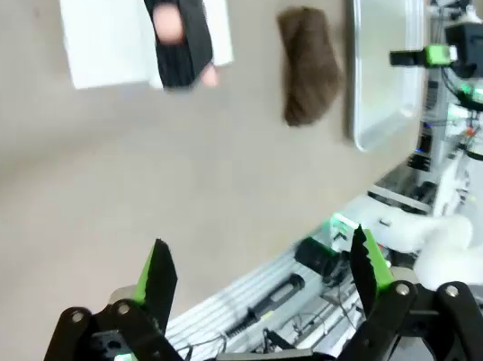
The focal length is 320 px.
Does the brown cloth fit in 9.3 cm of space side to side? Yes.
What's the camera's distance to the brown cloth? 42.3 cm.
